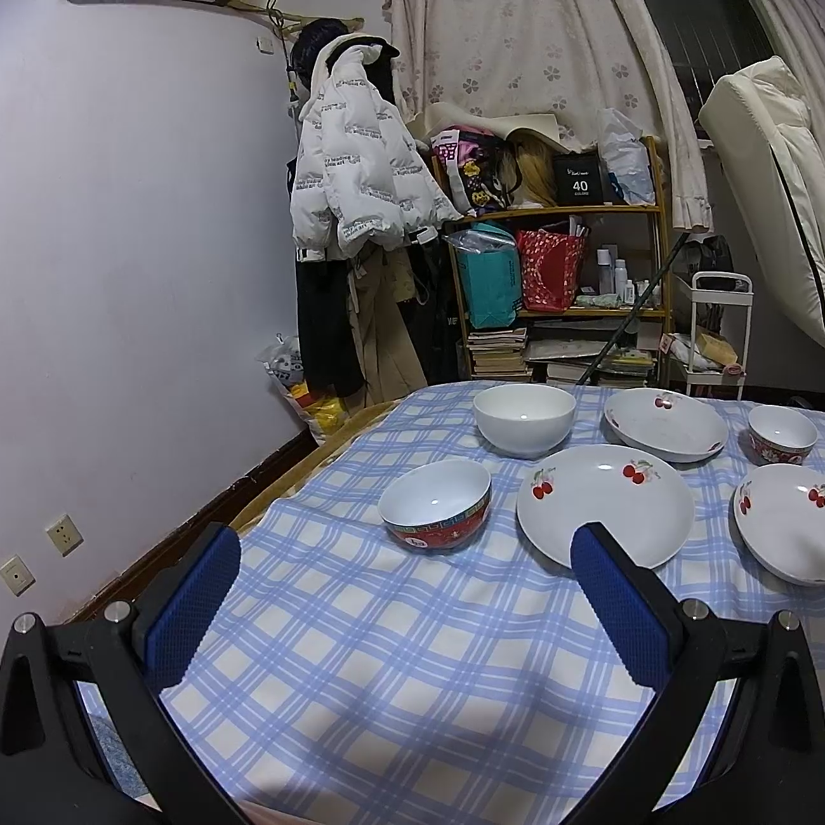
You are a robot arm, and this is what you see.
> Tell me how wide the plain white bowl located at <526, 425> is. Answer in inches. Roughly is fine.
For the plain white bowl located at <526, 425>, the width is 5 in.
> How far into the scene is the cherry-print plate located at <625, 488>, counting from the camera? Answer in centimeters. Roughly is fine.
The distance between the lens and the cherry-print plate located at <625, 488> is 38 cm.
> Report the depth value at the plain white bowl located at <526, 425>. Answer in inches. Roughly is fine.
The distance between the lens and the plain white bowl located at <526, 425> is 17 in.
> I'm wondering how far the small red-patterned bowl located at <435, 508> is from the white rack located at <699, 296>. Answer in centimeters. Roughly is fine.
The segment joining the white rack located at <699, 296> and the small red-patterned bowl located at <435, 508> has a length of 89 cm.
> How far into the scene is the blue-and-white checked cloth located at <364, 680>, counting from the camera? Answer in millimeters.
From where the picture was taken, the blue-and-white checked cloth located at <364, 680> is about 245 mm away.
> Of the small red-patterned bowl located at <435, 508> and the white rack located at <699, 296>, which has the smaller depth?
When the small red-patterned bowl located at <435, 508> and the white rack located at <699, 296> are compared by distance to the camera, the closer is the small red-patterned bowl.
